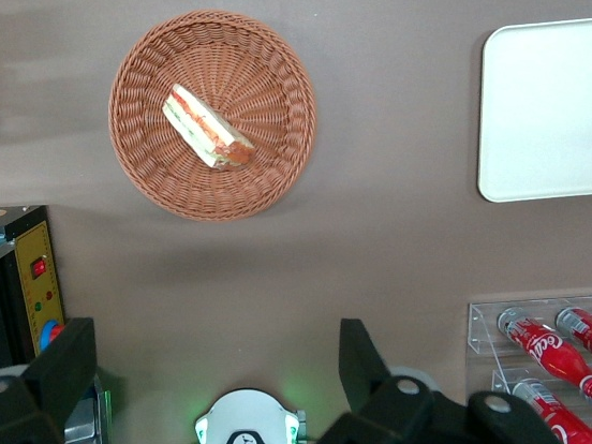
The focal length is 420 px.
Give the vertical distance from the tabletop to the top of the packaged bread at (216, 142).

approx. 127 millimeters

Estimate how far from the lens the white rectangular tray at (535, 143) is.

approx. 642 millimeters

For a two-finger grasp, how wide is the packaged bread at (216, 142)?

approx. 56 millimeters

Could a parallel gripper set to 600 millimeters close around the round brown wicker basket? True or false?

true

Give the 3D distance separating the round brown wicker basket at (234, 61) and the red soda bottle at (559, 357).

approx. 628 millimeters

